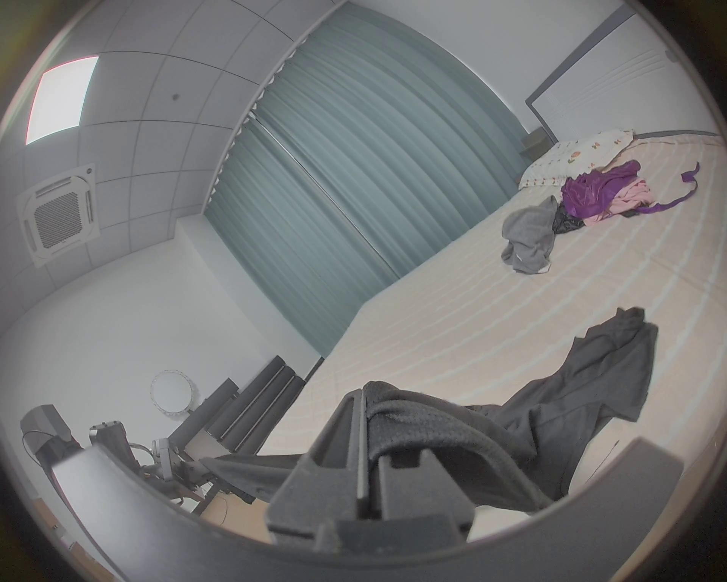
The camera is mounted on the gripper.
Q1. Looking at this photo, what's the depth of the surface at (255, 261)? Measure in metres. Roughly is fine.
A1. 2.4 m

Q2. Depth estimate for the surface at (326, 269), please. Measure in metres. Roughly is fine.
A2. 2.1 m

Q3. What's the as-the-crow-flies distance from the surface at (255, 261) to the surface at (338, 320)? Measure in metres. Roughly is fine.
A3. 1.4 m

